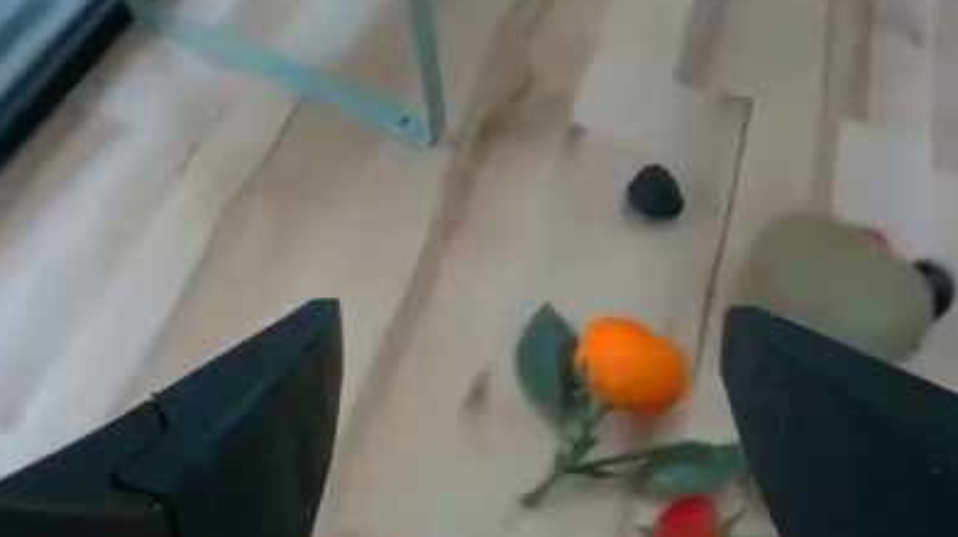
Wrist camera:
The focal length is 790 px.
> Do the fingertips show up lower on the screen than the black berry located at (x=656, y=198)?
yes
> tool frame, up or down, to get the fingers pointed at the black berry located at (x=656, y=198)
down
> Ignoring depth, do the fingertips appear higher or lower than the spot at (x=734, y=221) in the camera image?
lower
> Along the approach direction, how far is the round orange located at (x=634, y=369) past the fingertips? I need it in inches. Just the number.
6.1
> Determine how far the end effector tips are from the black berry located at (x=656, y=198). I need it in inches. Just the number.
10.4
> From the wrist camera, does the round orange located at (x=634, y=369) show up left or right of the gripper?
right
